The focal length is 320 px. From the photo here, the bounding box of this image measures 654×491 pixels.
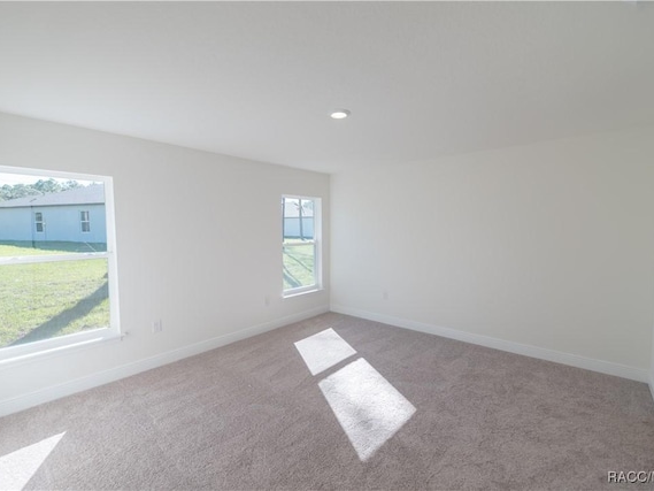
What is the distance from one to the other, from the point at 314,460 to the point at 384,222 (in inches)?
132

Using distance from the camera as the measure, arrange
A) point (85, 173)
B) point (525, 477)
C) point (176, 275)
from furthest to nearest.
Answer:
point (176, 275)
point (85, 173)
point (525, 477)

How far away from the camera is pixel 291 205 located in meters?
4.92

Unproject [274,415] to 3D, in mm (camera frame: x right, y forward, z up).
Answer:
(-411, 2484, -1323)

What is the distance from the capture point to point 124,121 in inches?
103

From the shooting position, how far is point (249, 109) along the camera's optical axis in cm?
238

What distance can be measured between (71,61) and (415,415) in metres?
3.15

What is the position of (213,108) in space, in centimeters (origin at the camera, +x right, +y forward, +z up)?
(-84, 236, 101)

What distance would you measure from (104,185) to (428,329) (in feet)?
13.5

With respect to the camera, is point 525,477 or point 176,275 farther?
point 176,275

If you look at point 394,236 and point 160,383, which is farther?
point 394,236

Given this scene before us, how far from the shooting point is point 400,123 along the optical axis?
108 inches

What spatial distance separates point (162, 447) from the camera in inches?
83.8

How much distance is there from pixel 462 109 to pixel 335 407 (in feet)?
8.30

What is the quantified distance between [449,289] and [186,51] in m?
3.80

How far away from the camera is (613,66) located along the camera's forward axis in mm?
1765

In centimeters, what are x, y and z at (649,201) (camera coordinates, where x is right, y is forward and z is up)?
(292, 291, 39)

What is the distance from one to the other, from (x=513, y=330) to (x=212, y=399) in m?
3.30

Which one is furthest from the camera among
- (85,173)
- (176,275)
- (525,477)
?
(176,275)

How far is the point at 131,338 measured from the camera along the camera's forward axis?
316cm

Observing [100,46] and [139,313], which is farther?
[139,313]

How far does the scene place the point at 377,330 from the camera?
176 inches

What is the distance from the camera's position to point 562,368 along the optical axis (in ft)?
10.7
